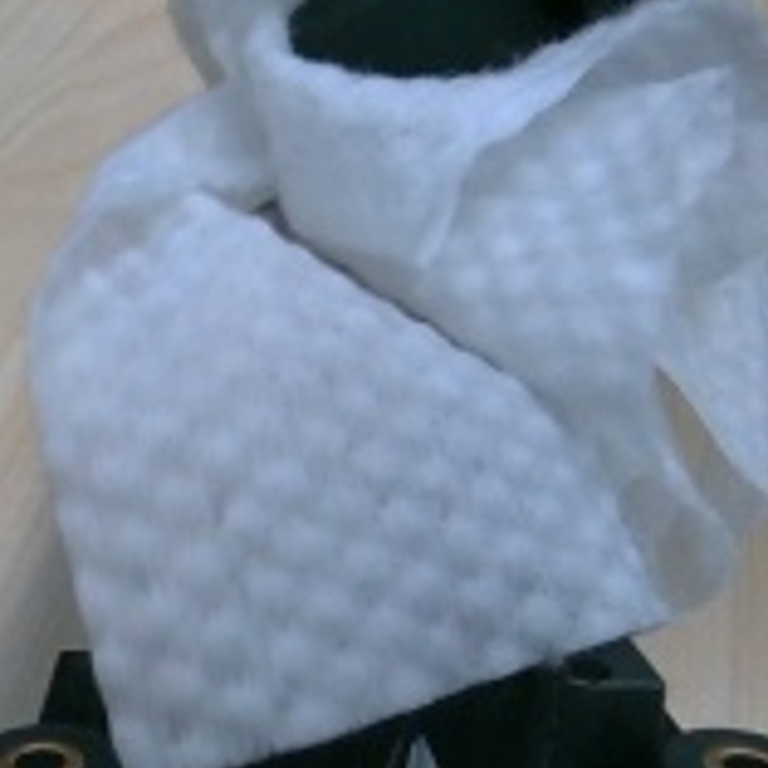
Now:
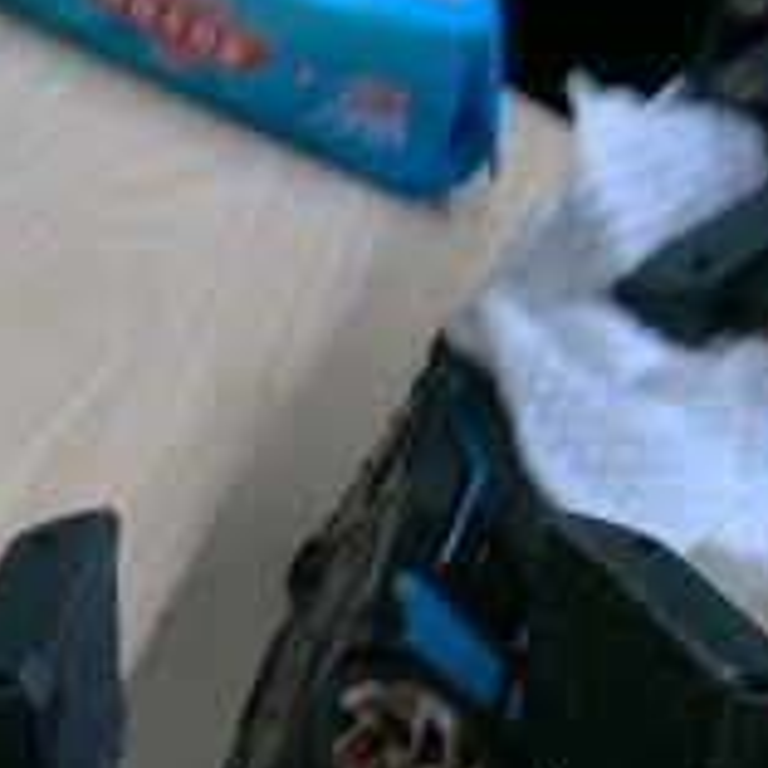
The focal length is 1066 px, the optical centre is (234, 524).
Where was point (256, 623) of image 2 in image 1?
hidden
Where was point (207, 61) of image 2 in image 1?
out of view
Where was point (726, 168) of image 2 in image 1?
out of view
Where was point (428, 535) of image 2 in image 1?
moved
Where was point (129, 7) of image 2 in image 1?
out of view
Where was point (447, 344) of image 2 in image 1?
moved
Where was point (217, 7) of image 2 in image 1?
out of view
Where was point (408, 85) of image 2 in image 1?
out of view
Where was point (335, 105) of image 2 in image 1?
out of view
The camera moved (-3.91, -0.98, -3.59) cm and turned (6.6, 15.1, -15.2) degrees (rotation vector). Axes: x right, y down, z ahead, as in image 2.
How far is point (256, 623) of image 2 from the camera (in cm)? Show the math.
In image 1: hidden, so can't triangulate
Depth by eye ≈ 20.1 cm
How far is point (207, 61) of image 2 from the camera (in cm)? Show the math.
In image 1: out of view, so can't triangulate
Depth by eye ≈ 33.4 cm
